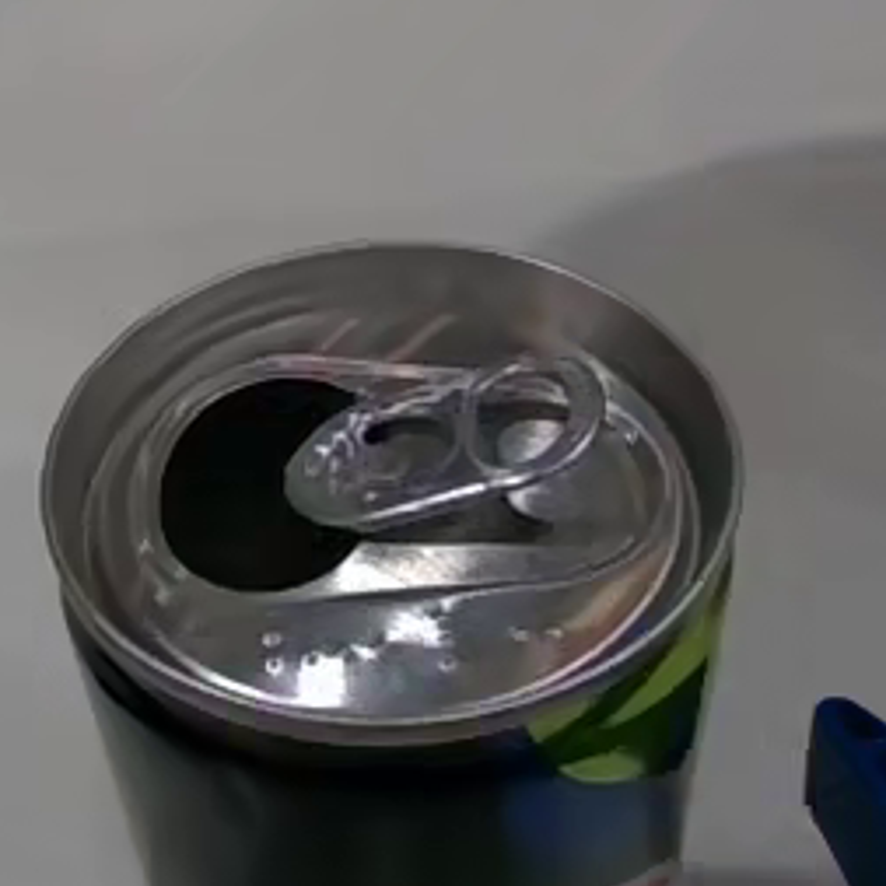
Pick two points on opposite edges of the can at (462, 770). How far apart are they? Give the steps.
Real span ~ 4.7 cm
Edge pixels: (91, 703), (684, 810)
Span in the image = sqrt((684 - 91)**2 + (810 - 703)**2) = 603 px
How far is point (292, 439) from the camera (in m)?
0.108
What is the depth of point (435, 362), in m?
0.113
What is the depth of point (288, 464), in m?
0.106
